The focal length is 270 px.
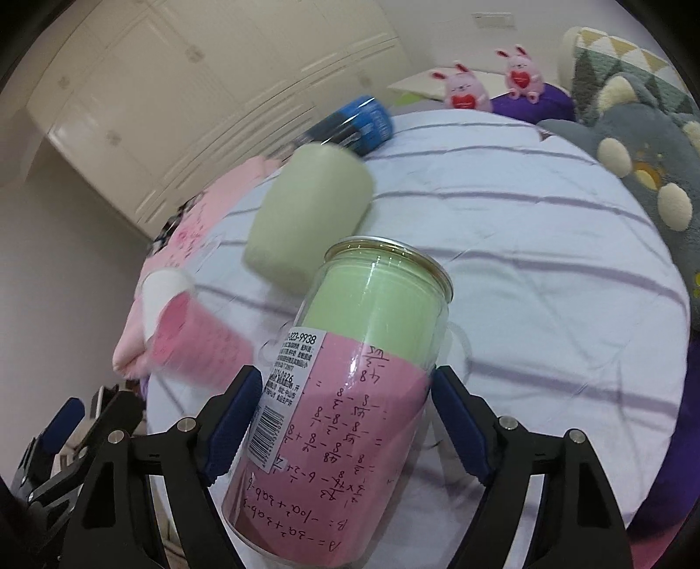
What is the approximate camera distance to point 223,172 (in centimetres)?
155.9

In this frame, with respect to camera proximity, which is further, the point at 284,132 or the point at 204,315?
the point at 284,132

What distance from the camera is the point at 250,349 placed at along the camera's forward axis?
0.651ft

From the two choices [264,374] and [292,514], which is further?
[264,374]

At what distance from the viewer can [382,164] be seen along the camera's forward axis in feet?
0.817

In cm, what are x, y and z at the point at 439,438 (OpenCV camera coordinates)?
(4.4, 6.4, 10.8)

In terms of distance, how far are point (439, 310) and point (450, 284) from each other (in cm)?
1.4

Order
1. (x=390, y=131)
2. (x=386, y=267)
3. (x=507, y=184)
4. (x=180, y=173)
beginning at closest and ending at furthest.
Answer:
1. (x=386, y=267)
2. (x=507, y=184)
3. (x=390, y=131)
4. (x=180, y=173)

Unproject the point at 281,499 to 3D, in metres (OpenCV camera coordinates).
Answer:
(-0.021, 0.066, 0.070)

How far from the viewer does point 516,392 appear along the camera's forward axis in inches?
3.95

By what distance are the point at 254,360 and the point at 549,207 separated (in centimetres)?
24.0

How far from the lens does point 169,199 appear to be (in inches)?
60.96

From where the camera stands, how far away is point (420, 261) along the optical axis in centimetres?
10.2

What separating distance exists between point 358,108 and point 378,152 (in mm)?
56

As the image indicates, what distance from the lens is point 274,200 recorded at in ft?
0.585

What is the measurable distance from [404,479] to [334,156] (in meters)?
0.202

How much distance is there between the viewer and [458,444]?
0.079 metres
